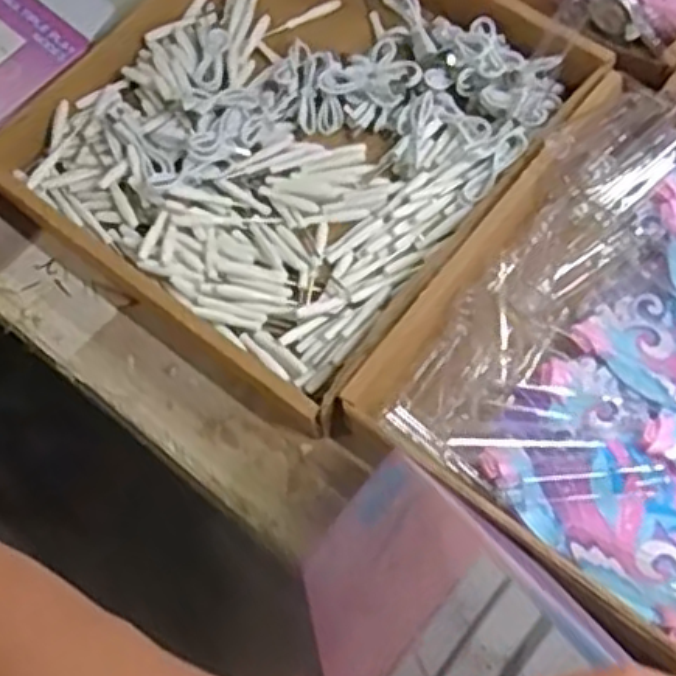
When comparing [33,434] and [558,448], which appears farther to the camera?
[33,434]

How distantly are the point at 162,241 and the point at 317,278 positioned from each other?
0.12 m

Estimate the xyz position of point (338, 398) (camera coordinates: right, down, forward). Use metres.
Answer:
(0.000, 0.039, 0.590)

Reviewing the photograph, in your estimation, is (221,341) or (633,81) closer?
(221,341)

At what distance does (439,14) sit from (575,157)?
7.86 inches

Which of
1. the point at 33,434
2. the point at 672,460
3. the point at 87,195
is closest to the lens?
the point at 672,460

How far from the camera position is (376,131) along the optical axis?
729 mm

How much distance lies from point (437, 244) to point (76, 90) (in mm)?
322

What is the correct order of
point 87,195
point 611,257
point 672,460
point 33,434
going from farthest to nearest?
point 33,434
point 87,195
point 611,257
point 672,460

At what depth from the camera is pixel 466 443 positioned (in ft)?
1.91

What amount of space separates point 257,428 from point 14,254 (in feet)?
0.81

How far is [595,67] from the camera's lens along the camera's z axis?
0.70 m

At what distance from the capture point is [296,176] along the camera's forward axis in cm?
70.8

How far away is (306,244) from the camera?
0.68 metres

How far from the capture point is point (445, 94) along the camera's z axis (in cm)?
72.9

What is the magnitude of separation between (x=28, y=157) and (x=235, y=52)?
196 millimetres

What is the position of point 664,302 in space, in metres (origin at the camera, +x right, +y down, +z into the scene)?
(0.228, -0.026, 0.635)

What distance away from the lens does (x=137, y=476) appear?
101.1 cm

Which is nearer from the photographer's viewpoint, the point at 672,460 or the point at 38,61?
the point at 672,460

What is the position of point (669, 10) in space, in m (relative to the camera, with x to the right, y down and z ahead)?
(0.258, -0.257, 0.697)

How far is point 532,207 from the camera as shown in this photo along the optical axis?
655mm

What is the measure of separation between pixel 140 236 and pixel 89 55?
16.3 centimetres

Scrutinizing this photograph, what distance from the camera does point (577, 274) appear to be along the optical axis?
0.64 m
